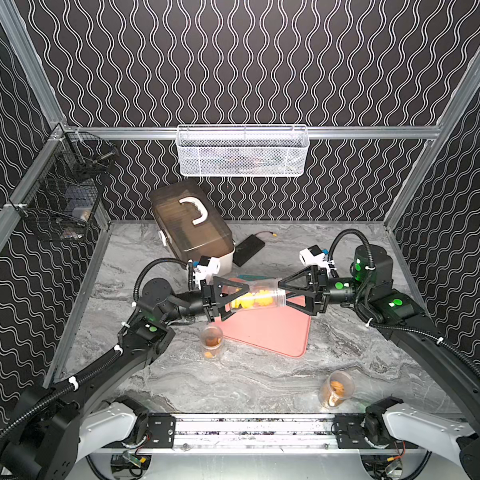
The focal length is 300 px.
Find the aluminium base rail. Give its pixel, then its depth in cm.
(343, 431), 75.3 cm
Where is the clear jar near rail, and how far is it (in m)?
(337, 387), 0.773 m
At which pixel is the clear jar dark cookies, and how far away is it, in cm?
(211, 336), 92.6 cm
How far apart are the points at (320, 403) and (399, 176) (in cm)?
83.7
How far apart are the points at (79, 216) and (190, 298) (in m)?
0.43
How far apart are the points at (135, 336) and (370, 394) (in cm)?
65.5
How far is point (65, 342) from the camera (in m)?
0.96
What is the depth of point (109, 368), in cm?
50.4
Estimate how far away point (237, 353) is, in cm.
89.5
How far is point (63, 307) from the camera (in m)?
0.98
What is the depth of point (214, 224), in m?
1.03
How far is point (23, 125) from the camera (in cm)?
78.9
